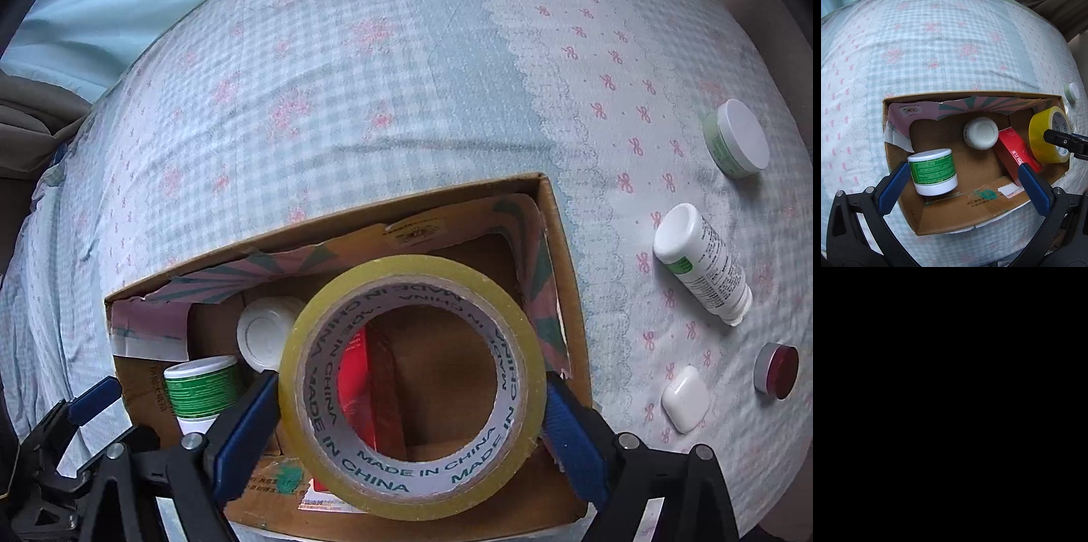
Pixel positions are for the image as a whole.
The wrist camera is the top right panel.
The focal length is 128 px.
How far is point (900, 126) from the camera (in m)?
0.154
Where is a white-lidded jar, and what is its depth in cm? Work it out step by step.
Position in the image: (981, 132)
Edges: (980, 117), (980, 149)
Apparent size = 149 - 117 = 32 px
Physical size ≈ 5.4 cm
Distance from the camera = focal length · physical size / apparent size = 128 · 5.4 / 32 = 21.6 cm
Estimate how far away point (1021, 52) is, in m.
0.305
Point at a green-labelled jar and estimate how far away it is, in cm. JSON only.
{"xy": [933, 171], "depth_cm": 15.3}
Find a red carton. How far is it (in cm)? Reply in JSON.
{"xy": [1016, 153], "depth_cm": 20.4}
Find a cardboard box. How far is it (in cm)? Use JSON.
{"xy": [956, 219], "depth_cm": 14.1}
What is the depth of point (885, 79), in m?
0.201
